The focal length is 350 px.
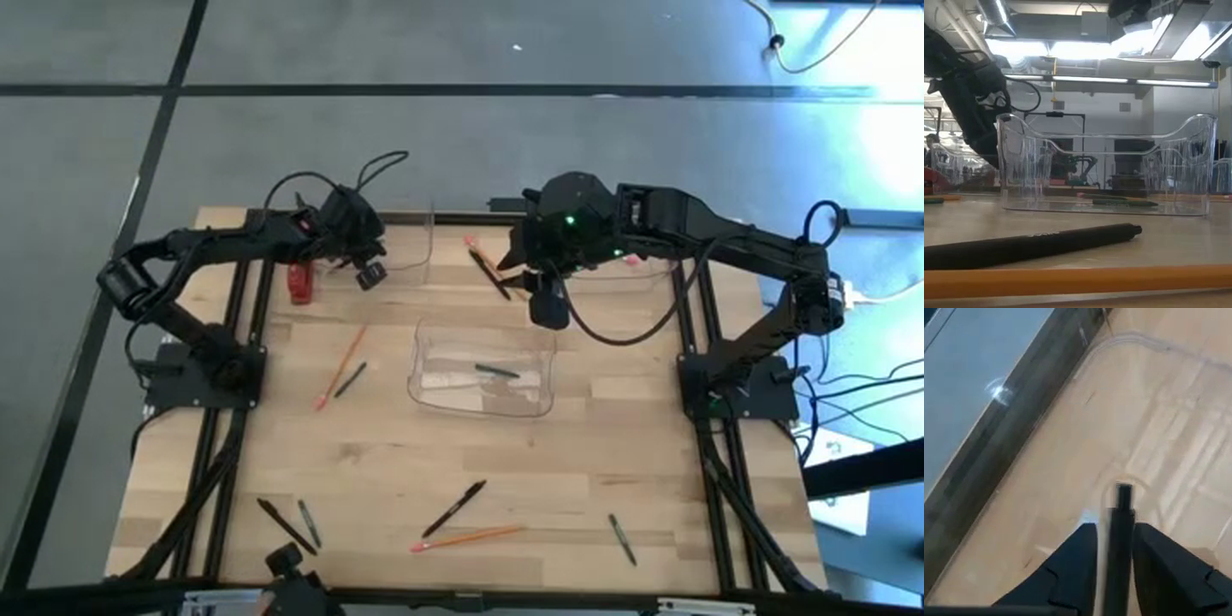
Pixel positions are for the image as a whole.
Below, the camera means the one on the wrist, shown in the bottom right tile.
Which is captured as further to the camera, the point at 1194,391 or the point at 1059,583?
the point at 1194,391

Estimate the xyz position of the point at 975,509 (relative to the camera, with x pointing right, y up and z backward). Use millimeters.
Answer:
(-58, -27, -196)

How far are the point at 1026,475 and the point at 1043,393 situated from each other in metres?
0.050

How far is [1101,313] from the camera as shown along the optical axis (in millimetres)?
217

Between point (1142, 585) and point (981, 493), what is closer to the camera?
point (1142, 585)

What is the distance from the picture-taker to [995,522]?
0.192 m

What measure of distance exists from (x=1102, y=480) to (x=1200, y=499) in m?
0.050

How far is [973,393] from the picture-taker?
0.204 metres

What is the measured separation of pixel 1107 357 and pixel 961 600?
0.522ft

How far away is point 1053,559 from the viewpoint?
0.255 feet

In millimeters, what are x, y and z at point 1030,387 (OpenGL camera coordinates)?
(-27, 43, -204)

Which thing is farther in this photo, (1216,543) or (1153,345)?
(1153,345)

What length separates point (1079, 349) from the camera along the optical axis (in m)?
0.212

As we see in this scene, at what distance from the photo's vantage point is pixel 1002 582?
7.10 inches

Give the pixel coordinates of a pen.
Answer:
(1121, 514)

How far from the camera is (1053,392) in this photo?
0.682 feet

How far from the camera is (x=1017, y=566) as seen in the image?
0.594 feet

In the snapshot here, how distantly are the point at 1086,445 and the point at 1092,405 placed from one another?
0.025 m
